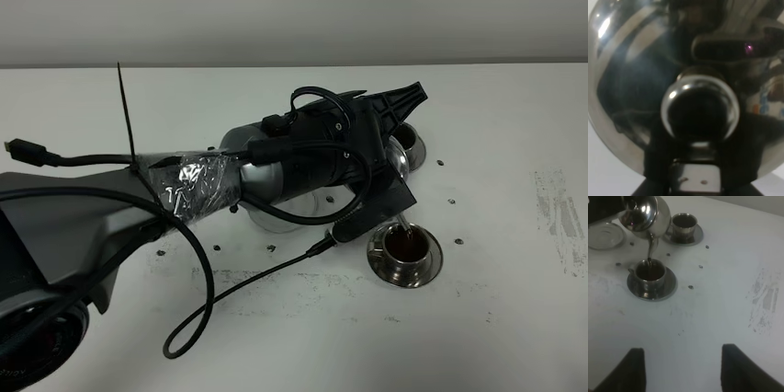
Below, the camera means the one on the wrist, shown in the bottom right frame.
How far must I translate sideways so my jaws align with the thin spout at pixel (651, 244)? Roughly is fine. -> Left by 4 centimetres.
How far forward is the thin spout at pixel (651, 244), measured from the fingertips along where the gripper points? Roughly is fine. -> Approx. 33 centimetres.
